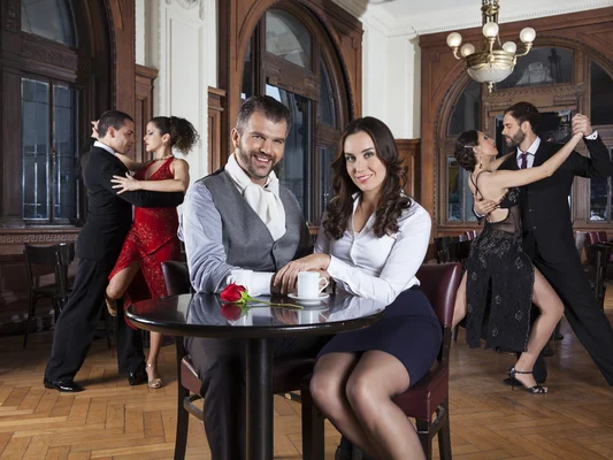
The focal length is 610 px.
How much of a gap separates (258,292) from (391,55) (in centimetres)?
950

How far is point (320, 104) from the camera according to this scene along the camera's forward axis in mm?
9318

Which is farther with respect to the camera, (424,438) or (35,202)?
(35,202)

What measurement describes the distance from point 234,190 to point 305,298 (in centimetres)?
57

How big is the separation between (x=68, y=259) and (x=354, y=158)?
9.90ft

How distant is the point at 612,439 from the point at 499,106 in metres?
8.15

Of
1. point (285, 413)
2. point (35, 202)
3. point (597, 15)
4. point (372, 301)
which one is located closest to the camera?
point (372, 301)

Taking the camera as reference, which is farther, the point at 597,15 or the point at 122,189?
the point at 597,15

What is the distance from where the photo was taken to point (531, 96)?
9.81m

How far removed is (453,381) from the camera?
369 centimetres

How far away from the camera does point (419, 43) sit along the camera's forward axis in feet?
34.6

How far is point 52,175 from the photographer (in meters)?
5.37

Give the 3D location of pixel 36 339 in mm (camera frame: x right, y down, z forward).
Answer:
(-2098, 853, 4804)

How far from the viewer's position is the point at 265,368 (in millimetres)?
1598

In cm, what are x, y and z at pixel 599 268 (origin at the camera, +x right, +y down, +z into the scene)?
(209, 27, 434)

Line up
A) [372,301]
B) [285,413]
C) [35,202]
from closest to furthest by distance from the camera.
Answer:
[372,301] → [285,413] → [35,202]

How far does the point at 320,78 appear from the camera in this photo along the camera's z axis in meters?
9.11

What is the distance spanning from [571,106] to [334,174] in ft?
27.5

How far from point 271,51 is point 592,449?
6.56 meters

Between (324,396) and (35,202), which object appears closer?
(324,396)

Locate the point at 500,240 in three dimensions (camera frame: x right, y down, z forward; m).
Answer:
(1.10, 0.06, 3.47)

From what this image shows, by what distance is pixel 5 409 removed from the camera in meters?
3.09

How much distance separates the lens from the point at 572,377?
378 centimetres
